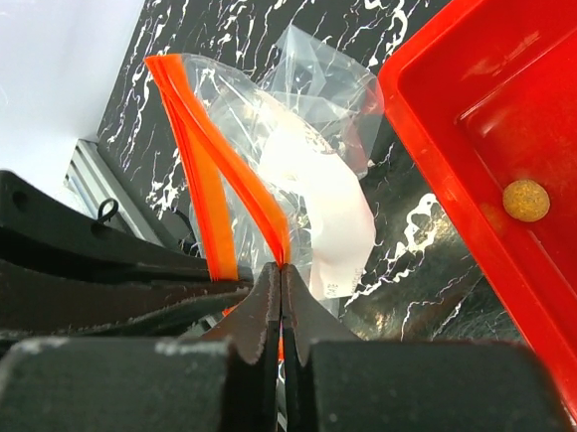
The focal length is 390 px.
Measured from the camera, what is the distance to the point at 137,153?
0.54m

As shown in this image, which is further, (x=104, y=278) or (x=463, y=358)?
(x=104, y=278)

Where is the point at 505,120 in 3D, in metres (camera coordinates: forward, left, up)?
(0.238, -0.133, 0.058)

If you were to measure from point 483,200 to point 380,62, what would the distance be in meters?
0.16

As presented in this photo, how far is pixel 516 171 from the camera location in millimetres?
232

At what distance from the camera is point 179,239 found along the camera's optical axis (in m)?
0.46

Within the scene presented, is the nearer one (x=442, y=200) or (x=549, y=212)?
(x=442, y=200)

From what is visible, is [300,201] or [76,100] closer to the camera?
[300,201]

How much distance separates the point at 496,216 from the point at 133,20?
1.972ft

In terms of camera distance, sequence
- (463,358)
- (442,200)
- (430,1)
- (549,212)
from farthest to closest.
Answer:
(430,1) → (549,212) → (442,200) → (463,358)

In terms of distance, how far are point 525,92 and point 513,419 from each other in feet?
0.84

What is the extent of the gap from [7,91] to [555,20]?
669mm

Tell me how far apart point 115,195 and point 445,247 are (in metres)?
0.47

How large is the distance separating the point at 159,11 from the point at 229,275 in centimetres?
50.0

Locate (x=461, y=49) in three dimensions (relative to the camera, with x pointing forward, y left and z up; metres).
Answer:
(0.205, -0.091, 0.088)

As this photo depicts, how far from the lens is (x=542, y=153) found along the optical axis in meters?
0.22

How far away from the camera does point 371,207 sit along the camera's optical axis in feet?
0.98

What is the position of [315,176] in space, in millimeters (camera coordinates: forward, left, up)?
(161, -11, 16)

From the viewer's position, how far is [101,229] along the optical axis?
15.4cm

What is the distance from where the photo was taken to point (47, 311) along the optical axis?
11.9cm

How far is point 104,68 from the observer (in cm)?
62.8

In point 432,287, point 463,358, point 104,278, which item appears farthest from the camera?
point 432,287

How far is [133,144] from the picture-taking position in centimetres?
54.9
